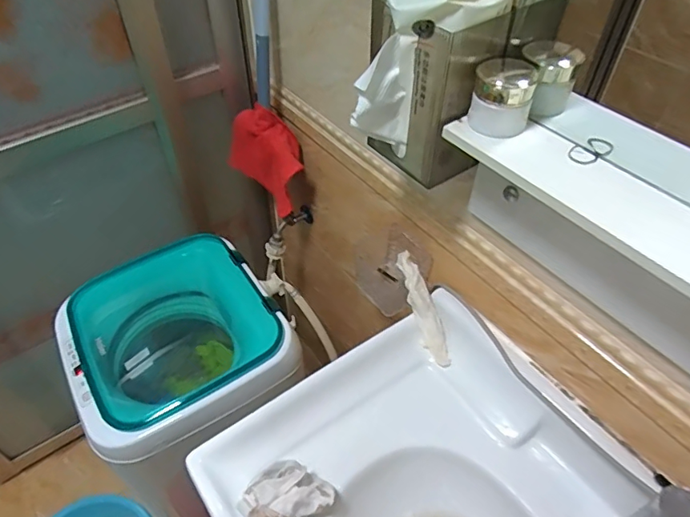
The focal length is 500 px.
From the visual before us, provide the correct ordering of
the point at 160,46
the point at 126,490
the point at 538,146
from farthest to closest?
the point at 126,490 → the point at 160,46 → the point at 538,146

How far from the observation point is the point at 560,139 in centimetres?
53.1

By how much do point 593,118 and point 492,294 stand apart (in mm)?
284

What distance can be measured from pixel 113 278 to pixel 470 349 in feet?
2.319

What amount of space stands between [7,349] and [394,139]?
41.64 inches

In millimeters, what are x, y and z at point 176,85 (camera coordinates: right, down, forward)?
(-365, -377, 1066)

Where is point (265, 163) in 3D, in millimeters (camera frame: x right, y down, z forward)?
(-172, -205, 1074)

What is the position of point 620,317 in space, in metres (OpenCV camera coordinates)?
(0.439, 0.094, 0.834)

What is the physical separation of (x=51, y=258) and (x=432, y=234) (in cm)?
91.1

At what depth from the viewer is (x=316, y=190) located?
117.7 cm

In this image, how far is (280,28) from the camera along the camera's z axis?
3.179 feet

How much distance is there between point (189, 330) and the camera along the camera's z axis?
45.26 inches

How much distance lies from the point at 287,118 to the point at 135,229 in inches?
19.98

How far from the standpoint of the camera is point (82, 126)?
95.7 cm

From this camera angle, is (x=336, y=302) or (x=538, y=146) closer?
(x=538, y=146)

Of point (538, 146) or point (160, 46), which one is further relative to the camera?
point (160, 46)

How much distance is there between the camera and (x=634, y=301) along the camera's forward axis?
820mm

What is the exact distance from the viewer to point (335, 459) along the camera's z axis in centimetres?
73.5

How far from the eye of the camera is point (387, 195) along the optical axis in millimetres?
880

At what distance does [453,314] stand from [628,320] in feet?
0.885

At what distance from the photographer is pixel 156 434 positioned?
80.4 cm

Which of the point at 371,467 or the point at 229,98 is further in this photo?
the point at 229,98

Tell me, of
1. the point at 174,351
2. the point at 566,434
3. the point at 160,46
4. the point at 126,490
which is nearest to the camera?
the point at 566,434
